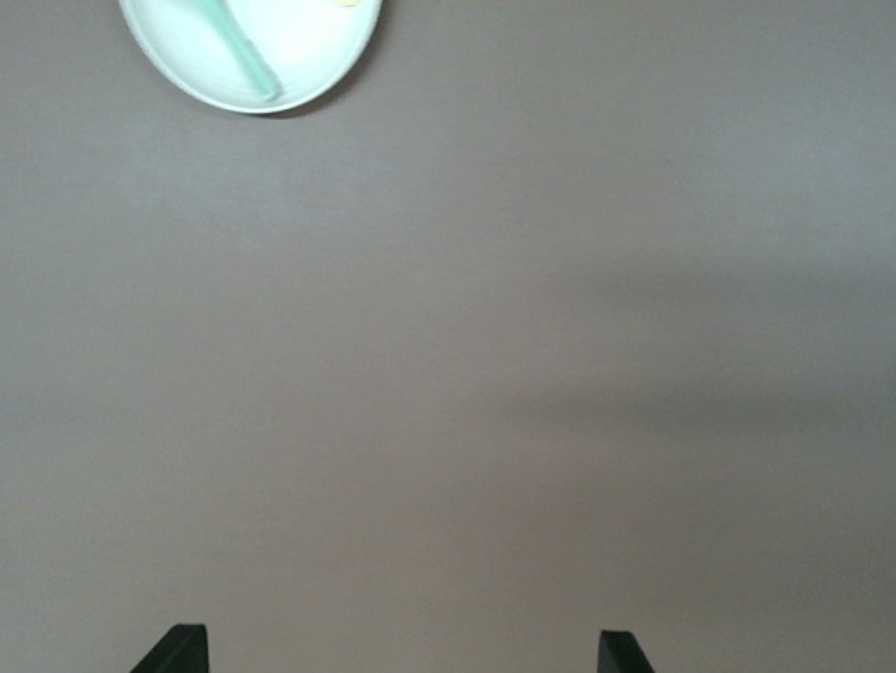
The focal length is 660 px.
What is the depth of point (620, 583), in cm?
63.8
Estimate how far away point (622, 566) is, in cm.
63.3
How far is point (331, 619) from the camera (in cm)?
66.7
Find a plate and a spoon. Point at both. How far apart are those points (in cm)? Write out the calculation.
Plate: pixel (296, 58), depth ~ 52.1 cm
Spoon: pixel (238, 48), depth ~ 51.4 cm
Difference across the image ~ 4.4 cm
Depth difference = 52.1 - 51.4 = 0.7 cm
Distance = sqrt(difference across the image**2 + depth difference**2) = sqrt(4.4**2 + 0.7**2) = 4.5 cm
